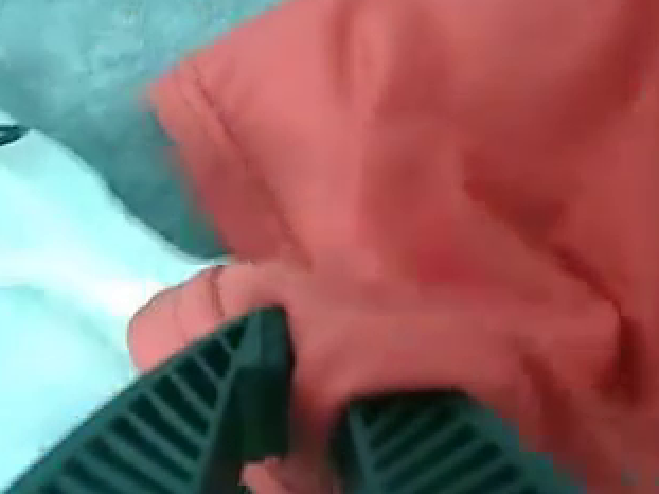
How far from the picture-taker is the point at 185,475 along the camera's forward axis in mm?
101

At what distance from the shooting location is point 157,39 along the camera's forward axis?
0.980 ft

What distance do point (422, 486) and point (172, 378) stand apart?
34mm

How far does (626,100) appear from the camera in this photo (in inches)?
8.78

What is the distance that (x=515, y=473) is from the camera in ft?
0.328

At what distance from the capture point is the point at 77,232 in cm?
24.8

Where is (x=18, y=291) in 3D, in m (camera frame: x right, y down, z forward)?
(-0.075, 0.011, 0.233)

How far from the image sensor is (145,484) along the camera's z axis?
3.89 inches

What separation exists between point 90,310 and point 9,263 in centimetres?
2.4

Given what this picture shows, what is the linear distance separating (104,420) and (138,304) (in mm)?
128

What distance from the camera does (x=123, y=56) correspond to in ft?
0.987

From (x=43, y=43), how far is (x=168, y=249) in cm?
9.4

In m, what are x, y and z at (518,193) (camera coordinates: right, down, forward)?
(0.044, -0.012, 0.223)

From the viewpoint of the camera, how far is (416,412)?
113 mm

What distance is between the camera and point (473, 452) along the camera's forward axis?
4.08 inches

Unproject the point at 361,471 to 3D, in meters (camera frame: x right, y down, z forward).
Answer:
(0.003, 0.024, 0.105)
